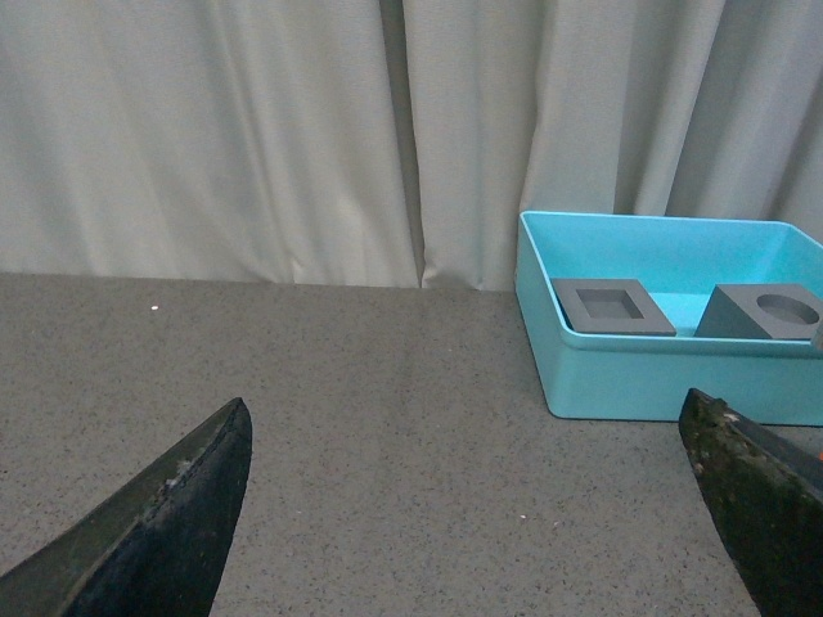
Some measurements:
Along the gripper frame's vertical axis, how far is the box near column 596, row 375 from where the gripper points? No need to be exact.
down 19 centimeters
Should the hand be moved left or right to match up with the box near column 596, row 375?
right
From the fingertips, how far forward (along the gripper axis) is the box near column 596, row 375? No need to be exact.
roughly 26 centimeters
